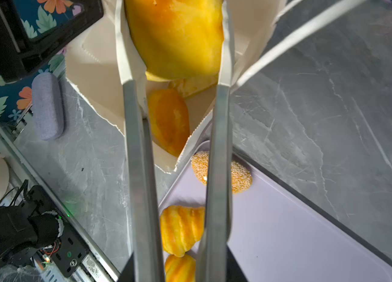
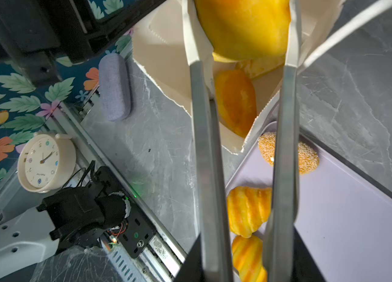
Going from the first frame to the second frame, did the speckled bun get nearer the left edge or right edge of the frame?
right edge
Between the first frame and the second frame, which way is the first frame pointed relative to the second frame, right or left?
right
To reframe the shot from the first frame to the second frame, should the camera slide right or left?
left
